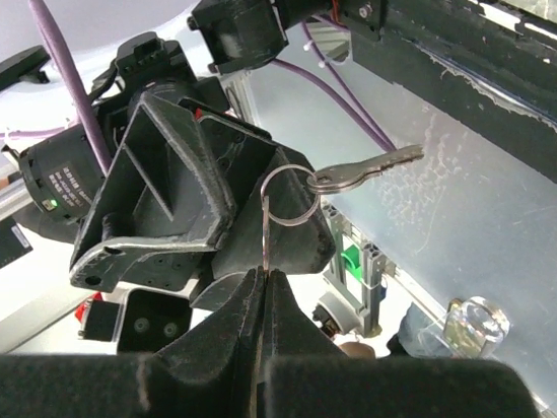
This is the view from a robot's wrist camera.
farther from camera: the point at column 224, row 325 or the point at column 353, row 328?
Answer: point at column 353, row 328
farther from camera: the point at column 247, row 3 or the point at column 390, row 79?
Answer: point at column 390, row 79
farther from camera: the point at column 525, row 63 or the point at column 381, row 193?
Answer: point at column 381, row 193
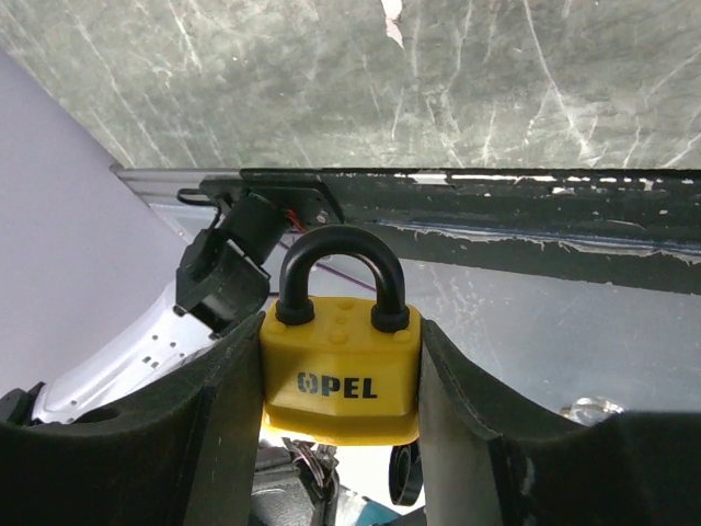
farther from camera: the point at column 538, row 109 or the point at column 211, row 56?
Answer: point at column 211, row 56
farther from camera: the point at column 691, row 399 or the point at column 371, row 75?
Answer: point at column 691, row 399
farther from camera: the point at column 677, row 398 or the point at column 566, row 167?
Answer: point at column 677, row 398
